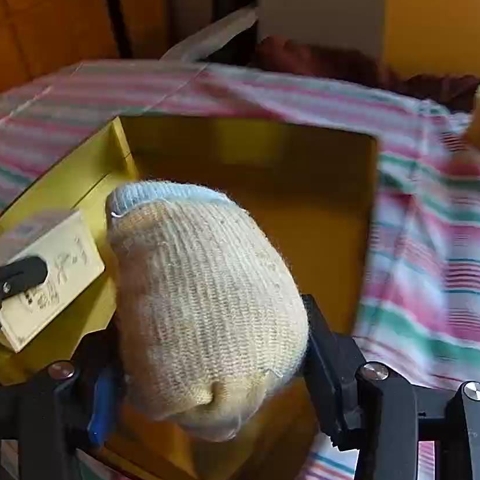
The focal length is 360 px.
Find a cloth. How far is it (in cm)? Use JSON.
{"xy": [213, 321], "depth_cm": 7.9}
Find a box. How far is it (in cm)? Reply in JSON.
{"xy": [59, 237], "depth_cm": 21.4}
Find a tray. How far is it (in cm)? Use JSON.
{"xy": [306, 183], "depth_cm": 31.2}
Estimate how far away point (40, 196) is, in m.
0.30
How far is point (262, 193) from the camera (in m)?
0.31
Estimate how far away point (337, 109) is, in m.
0.41
